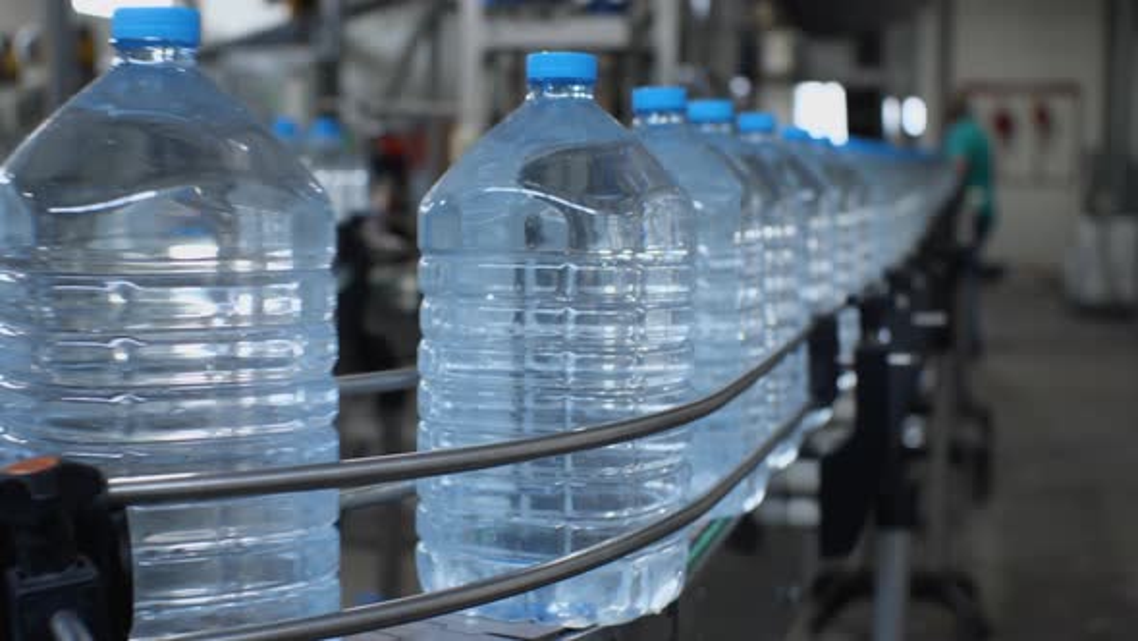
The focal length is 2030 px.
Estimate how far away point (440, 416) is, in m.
1.386
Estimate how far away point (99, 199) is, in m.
1.273
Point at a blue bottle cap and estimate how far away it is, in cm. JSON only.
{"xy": [157, 26], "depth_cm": 117.3}
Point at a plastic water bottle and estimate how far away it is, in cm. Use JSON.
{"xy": [556, 350], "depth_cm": 137.2}
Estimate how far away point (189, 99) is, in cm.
129.1
